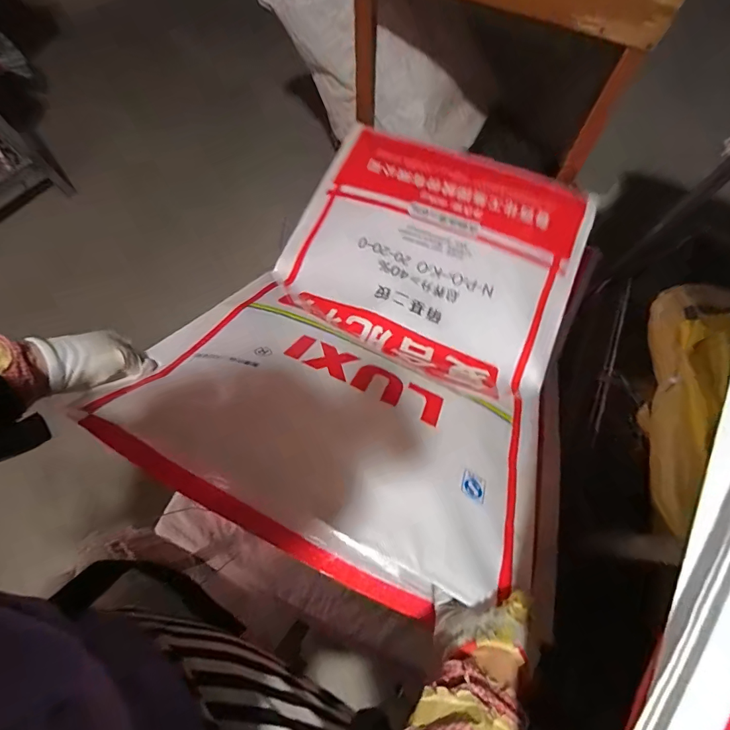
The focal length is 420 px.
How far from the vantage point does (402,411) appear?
1.791 feet

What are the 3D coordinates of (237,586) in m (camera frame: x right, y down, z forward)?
(-0.232, 0.406, 0.751)

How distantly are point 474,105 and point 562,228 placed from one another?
19.69 inches

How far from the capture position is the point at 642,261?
2.696 ft

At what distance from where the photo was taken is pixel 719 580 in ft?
0.71

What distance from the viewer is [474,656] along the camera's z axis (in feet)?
1.11

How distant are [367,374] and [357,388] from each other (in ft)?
0.12

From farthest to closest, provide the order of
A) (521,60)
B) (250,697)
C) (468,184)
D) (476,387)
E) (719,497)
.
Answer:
(521,60)
(468,184)
(476,387)
(250,697)
(719,497)

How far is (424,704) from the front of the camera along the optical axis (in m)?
0.30

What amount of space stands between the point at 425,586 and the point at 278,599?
420mm

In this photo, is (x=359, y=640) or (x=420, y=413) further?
(x=359, y=640)

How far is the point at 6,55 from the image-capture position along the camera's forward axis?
1.32 meters

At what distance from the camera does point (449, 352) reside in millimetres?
767

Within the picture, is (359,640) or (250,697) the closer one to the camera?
(250,697)

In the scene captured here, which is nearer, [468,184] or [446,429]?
[446,429]

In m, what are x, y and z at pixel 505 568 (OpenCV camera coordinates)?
(0.149, 0.216, 0.434)

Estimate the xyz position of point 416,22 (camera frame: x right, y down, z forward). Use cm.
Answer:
(11.0, -72.3, 90.0)

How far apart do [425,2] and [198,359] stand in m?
0.86

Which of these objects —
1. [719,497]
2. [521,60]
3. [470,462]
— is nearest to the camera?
[719,497]

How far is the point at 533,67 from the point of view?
1040mm

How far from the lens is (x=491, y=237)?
831mm

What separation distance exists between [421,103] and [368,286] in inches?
22.19

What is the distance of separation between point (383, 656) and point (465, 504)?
411 mm
